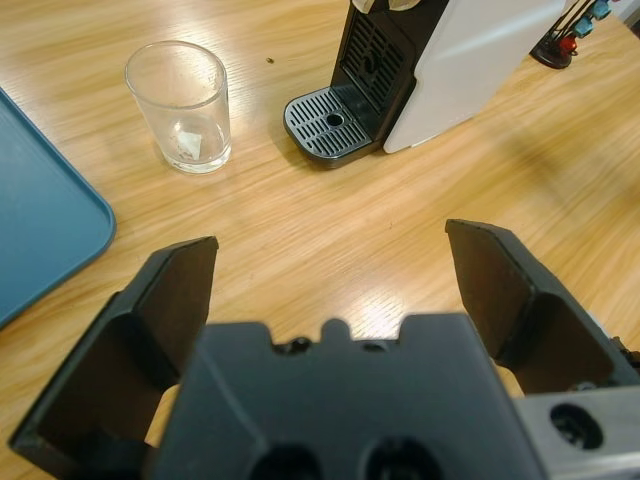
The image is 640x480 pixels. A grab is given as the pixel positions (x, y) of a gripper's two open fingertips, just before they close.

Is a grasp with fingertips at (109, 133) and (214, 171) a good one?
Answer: No

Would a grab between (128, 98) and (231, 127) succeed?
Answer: Yes

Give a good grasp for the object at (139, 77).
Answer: [[125, 106], [237, 97]]

